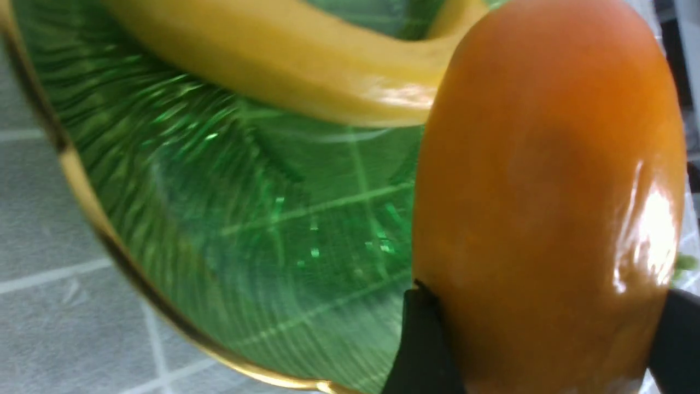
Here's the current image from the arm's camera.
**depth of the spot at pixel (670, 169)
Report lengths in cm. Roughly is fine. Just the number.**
9

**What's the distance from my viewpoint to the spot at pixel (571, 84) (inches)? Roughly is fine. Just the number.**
4

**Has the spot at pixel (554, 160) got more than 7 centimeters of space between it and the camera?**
yes

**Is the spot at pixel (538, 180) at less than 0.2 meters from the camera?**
yes

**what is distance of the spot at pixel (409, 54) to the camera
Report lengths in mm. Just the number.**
223

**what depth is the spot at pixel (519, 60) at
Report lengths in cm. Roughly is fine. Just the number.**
9

